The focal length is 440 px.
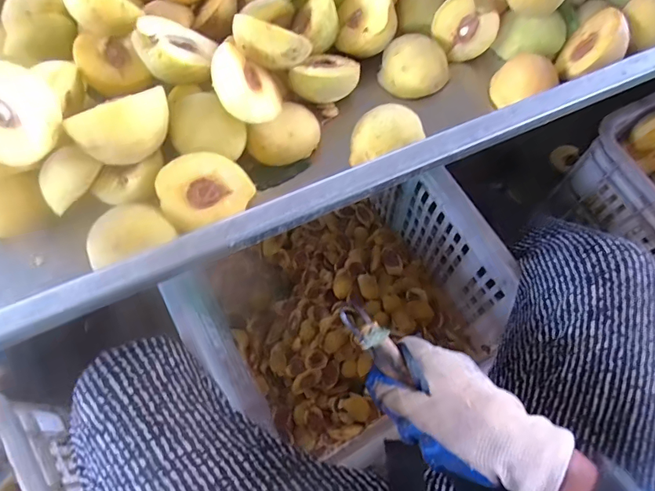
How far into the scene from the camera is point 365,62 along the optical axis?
44.3 cm

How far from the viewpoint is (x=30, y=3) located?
40.6 centimetres

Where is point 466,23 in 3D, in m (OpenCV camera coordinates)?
(0.134, -0.214, 0.421)

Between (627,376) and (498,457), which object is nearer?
(498,457)

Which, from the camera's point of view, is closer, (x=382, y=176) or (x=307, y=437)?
(x=382, y=176)

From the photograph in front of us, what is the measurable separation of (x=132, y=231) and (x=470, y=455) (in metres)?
0.285

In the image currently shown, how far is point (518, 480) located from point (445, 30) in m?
0.389

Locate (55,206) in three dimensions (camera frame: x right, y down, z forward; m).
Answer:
(-0.215, -0.031, 0.361)

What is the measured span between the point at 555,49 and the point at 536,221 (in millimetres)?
198

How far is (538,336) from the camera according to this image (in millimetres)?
388

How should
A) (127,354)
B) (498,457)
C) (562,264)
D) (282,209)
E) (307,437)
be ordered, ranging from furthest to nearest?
(307,437)
(562,264)
(127,354)
(282,209)
(498,457)

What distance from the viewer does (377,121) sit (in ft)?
1.260

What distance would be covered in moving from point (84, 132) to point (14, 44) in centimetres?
17.1

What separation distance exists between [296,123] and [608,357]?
1.061 feet

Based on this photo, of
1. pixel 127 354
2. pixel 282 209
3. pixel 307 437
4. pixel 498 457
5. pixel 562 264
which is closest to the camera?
pixel 498 457

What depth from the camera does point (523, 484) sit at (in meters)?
0.271

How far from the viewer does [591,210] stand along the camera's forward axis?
0.641 m

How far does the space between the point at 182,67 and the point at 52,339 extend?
55.4cm

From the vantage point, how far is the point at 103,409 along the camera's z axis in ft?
1.114

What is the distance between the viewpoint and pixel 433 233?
2.024 feet

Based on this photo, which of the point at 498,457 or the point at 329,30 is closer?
the point at 498,457

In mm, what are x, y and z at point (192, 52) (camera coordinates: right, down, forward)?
(-112, -161, 376)

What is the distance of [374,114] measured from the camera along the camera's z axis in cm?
38.7
